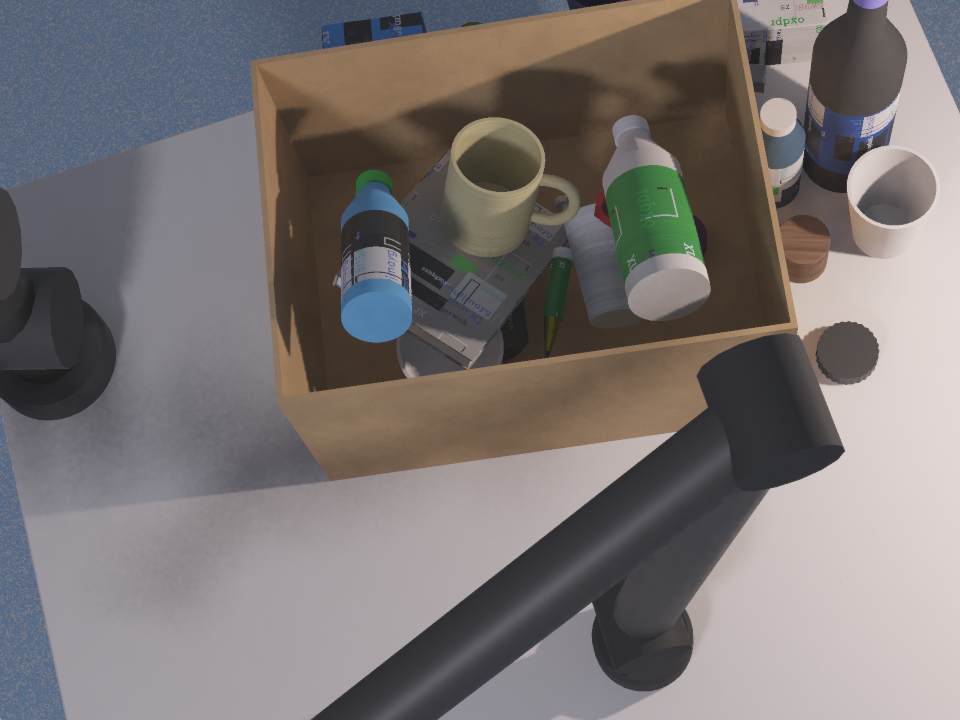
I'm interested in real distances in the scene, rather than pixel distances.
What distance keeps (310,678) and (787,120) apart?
2.025ft

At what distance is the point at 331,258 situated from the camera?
66.45 inches

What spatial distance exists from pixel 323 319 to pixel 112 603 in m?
0.313

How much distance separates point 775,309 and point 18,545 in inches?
49.20

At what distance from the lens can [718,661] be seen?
1.529m

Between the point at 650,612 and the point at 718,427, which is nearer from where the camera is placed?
the point at 718,427

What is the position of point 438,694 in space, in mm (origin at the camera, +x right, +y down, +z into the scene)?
(-25, 201, 1105)

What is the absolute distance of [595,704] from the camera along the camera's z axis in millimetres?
1529

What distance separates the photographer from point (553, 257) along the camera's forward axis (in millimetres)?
1561

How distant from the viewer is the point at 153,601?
1.601 m

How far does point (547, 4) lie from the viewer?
2558 mm

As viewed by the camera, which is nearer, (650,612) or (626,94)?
(650,612)

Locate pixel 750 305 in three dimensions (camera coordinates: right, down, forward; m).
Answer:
(0.239, -0.048, 1.627)

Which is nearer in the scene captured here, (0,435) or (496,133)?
(496,133)

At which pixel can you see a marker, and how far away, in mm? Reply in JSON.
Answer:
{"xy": [556, 295], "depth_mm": 1545}

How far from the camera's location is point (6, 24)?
104.16 inches

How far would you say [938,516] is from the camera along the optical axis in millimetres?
1549

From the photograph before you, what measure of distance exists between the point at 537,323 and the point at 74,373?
0.415 m
